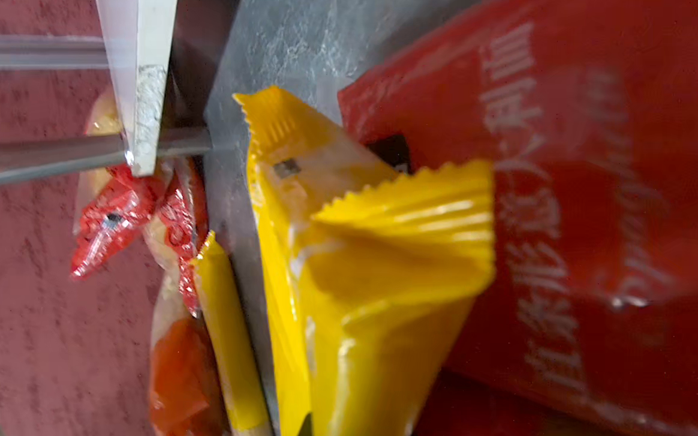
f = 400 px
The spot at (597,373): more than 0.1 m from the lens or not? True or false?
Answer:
False
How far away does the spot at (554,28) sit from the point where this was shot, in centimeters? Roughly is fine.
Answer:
Roughly 6 cm.
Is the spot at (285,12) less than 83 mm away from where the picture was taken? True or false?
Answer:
False
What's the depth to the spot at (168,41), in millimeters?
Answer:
The camera is 191 mm from the spot at (168,41).
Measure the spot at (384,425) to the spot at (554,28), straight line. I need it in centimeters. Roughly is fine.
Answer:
They're about 6 cm apart.
